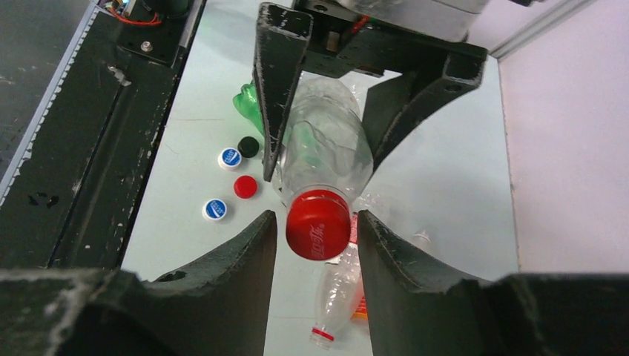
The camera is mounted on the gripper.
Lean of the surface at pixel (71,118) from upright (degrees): 90 deg
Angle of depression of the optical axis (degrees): 60 deg
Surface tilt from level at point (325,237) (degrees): 50 deg
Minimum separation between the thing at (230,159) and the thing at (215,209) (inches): 1.8 inches
